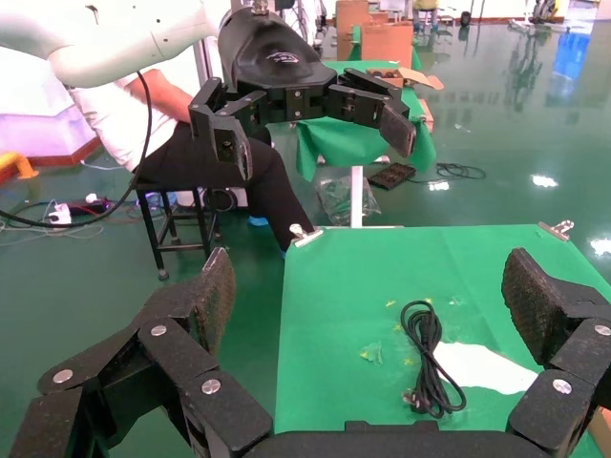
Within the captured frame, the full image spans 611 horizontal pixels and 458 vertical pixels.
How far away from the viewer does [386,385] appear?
57.8cm

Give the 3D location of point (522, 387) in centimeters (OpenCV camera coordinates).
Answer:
(30.4, 22.3, 55.4)

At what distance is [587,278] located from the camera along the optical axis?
0.731 m

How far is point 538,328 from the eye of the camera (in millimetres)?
114

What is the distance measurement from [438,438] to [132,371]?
6.6cm

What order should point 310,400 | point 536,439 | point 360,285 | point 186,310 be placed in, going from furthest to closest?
1. point 360,285
2. point 310,400
3. point 186,310
4. point 536,439

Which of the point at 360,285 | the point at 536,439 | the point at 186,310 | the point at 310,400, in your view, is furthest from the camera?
the point at 360,285

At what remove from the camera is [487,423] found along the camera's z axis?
0.514 meters

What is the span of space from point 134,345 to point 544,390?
0.089 meters

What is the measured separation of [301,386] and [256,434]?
0.549 metres

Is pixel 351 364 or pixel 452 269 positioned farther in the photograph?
pixel 452 269

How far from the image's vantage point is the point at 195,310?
111 mm

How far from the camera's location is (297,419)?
0.542 metres

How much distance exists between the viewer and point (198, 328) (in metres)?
0.112

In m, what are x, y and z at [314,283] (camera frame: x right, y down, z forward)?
(0.018, 0.101, 0.771)

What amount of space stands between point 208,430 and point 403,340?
2.007 feet

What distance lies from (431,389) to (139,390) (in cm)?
53.5

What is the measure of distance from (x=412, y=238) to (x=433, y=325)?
0.888 feet

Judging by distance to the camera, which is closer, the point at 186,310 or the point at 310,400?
the point at 186,310

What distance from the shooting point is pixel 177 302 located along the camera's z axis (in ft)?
0.370

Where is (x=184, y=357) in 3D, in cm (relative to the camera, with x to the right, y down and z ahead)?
(-2.5, 2.7, 9.0)

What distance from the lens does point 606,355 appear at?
82mm

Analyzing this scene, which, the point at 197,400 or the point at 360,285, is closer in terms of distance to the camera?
the point at 197,400
